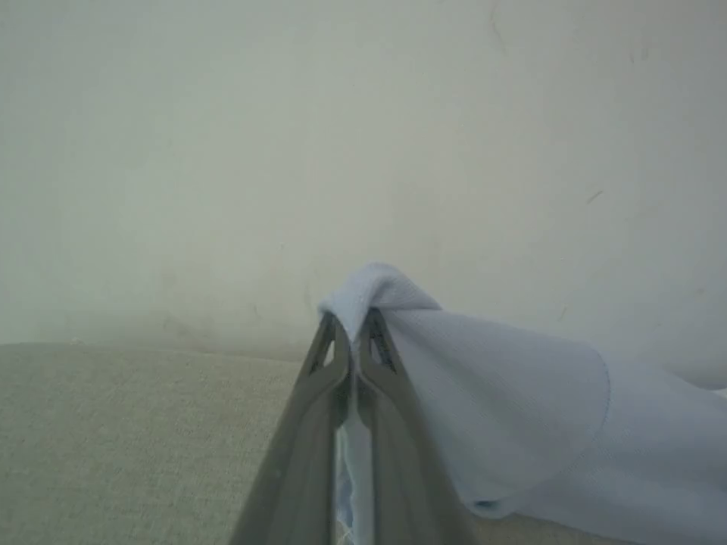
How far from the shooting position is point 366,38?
11.80 inches

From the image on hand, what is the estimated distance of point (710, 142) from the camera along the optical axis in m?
0.32

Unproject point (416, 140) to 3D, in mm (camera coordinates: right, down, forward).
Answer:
(47, -118, 329)

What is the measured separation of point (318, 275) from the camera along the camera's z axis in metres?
0.39

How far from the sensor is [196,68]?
313 mm

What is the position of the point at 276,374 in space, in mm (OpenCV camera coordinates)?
(-68, 80, 296)

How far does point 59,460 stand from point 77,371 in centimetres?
8.0

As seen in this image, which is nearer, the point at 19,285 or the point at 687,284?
the point at 687,284

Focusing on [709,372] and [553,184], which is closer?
[553,184]

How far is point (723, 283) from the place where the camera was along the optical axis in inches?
14.52

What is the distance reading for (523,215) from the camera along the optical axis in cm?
34.9

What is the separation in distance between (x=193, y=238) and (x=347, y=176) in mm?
173

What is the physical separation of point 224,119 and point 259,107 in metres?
0.03

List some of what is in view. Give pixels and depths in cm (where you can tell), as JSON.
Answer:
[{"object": "garment", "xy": [526, 409]}, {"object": "pale wall", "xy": [367, 151], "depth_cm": 33.3}]

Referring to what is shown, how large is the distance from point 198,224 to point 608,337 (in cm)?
44.6

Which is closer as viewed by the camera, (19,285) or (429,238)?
(429,238)

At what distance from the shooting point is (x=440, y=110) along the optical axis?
31.9 centimetres

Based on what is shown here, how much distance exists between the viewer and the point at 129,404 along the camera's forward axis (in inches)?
10.03
